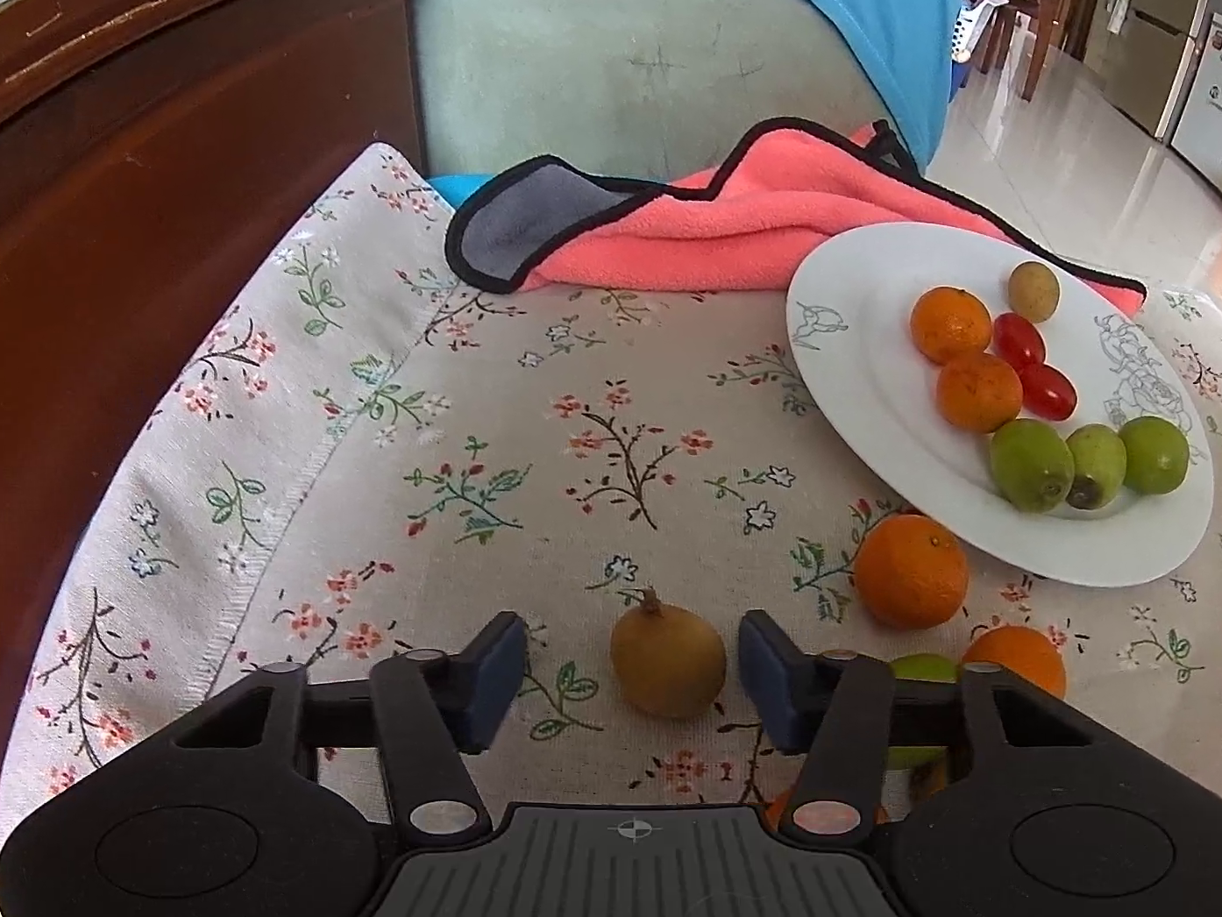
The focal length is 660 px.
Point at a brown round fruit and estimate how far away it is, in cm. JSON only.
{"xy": [669, 660], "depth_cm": 14.7}
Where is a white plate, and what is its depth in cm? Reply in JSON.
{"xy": [881, 434], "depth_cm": 20.7}
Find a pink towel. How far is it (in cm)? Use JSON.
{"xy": [722, 223], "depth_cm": 26.3}
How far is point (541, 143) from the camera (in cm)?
36.3
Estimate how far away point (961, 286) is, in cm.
27.7
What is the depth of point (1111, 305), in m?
0.27
